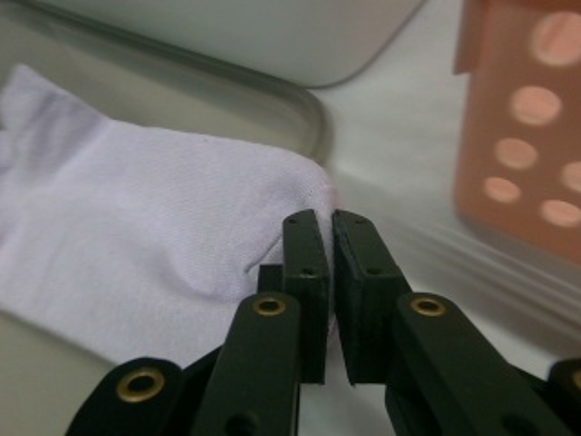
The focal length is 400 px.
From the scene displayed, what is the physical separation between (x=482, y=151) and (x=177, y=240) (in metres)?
0.092

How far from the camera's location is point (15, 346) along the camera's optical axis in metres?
0.136

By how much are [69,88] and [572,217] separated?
23.6 centimetres

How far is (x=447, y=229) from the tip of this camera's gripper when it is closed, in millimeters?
45

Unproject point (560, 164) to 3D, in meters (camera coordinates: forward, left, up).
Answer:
(0.087, -0.060, 0.012)

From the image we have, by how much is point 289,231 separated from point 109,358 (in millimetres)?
62

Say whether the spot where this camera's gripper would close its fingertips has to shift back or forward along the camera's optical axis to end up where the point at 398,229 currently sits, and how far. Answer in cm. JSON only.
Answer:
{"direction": "forward", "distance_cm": 1.9}

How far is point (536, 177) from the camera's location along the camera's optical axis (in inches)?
3.71

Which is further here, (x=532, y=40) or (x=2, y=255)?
(x=2, y=255)

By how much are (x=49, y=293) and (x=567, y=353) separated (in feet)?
0.501

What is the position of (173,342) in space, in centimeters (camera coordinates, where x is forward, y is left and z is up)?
(10.2, 3.0, -3.2)

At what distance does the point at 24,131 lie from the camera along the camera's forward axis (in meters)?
0.162

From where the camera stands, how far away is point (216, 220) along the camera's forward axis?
0.125m

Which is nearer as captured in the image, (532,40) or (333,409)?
(532,40)

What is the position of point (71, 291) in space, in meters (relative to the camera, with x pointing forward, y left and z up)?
(0.124, 0.069, -0.023)

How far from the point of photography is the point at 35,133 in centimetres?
16.2

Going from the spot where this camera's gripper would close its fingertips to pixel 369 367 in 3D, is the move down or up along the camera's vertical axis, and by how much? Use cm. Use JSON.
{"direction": "down", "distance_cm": 2.2}

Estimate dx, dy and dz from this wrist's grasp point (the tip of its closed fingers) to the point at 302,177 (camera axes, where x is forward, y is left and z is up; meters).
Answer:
(0.006, 0.005, 0.019)

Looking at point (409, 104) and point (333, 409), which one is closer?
point (333, 409)

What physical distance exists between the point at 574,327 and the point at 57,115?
19.6 cm

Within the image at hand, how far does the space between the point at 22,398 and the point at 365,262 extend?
0.121 meters

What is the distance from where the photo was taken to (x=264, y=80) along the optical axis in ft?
0.581

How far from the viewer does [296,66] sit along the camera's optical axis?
162 mm

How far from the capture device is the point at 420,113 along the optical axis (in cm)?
15.6

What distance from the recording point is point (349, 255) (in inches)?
3.30

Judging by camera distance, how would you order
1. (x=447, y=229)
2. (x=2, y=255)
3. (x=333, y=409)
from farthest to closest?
1. (x=2, y=255)
2. (x=447, y=229)
3. (x=333, y=409)

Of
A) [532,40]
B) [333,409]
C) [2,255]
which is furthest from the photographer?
[2,255]
